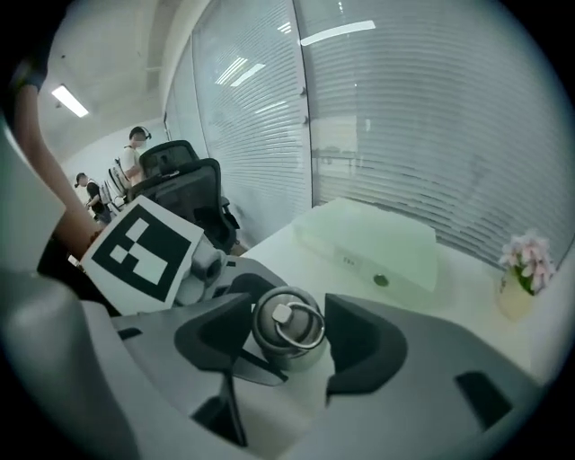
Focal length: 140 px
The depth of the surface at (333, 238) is 272 mm.
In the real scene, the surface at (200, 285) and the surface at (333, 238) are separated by 245 mm, point to point.
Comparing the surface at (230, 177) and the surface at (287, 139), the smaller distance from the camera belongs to the surface at (287, 139).
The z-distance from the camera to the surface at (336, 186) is 470 mm.
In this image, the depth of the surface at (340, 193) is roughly 471 mm.
